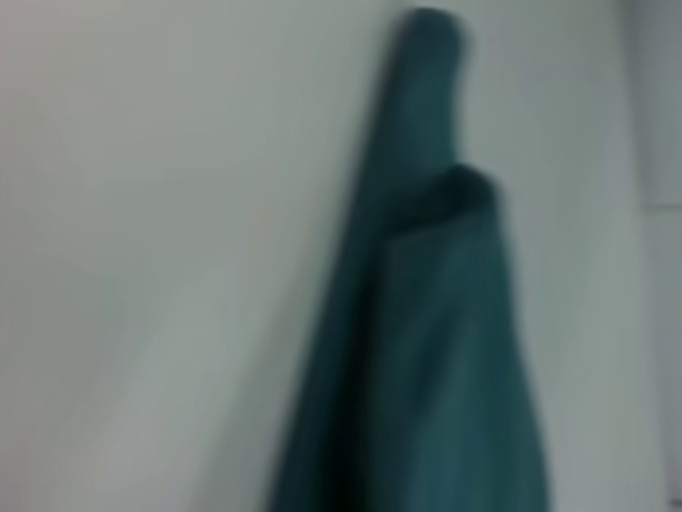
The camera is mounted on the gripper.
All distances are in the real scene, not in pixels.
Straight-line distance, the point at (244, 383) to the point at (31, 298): 7 centimeters.
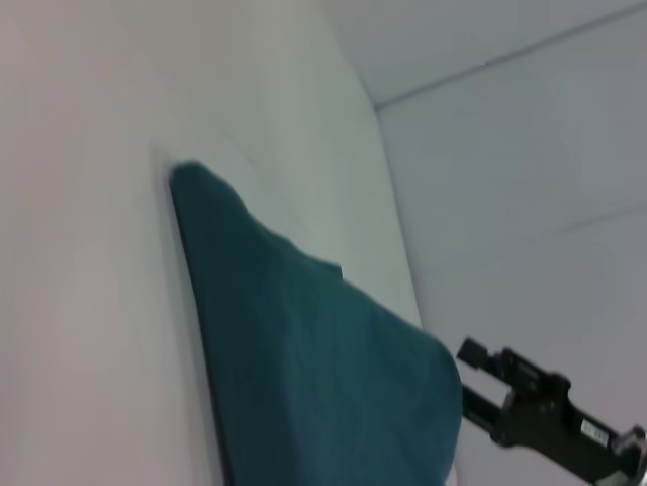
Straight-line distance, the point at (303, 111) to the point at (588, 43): 65 centimeters.
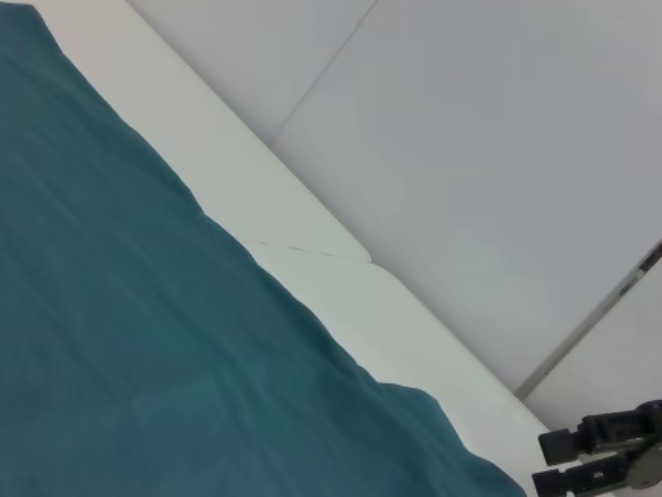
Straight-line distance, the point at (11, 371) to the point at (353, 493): 19 centimeters.
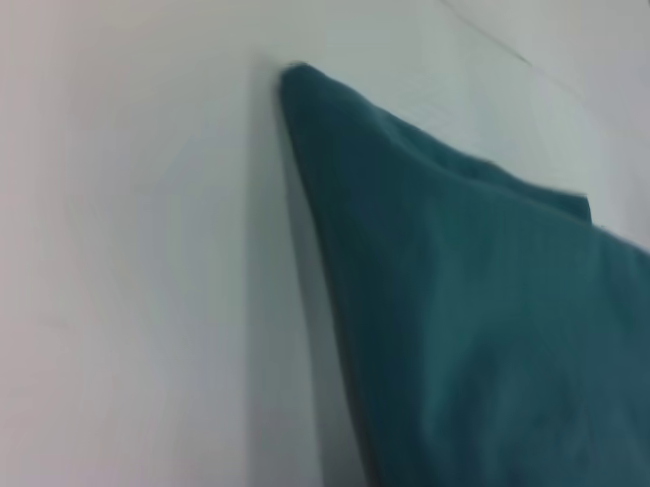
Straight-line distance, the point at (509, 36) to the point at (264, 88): 29 centimeters.
